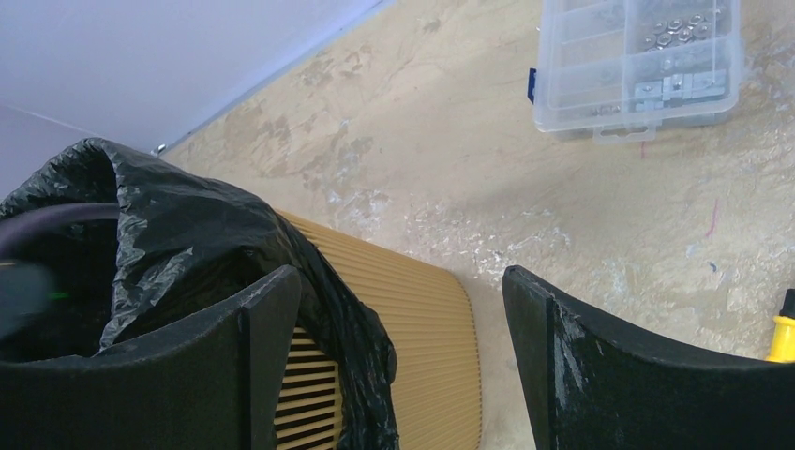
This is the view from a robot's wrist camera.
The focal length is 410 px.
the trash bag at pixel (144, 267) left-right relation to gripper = left
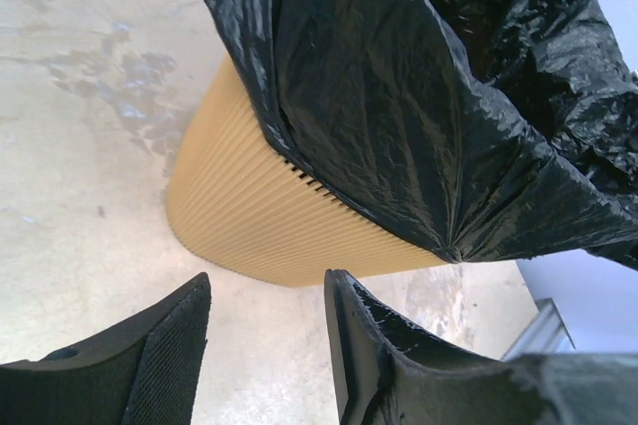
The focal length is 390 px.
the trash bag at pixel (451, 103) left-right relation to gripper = right
